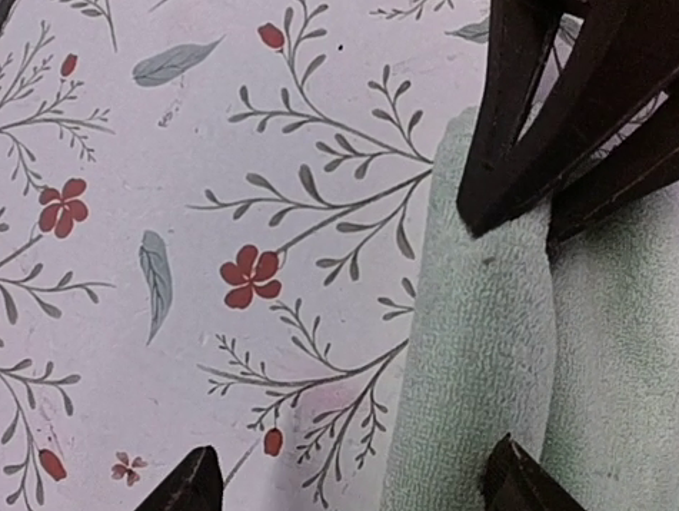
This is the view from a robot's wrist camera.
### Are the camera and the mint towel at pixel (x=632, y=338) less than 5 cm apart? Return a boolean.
False

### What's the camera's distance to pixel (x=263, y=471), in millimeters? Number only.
131

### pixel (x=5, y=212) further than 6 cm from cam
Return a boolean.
True

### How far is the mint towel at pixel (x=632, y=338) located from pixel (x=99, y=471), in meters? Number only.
0.163

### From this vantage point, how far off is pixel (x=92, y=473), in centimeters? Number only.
12.5

